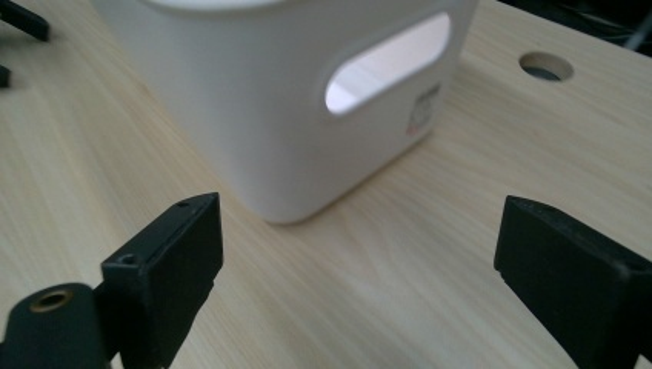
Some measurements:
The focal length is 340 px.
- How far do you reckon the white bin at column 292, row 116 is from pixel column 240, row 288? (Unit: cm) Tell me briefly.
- I get 11.3 centimetres.
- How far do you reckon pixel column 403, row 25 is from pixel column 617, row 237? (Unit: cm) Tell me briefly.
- I get 19.6 centimetres.
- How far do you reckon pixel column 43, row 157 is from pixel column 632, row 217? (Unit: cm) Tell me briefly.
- I get 43.6 centimetres.
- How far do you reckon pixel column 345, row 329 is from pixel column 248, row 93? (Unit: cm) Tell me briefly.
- I get 13.5 centimetres.
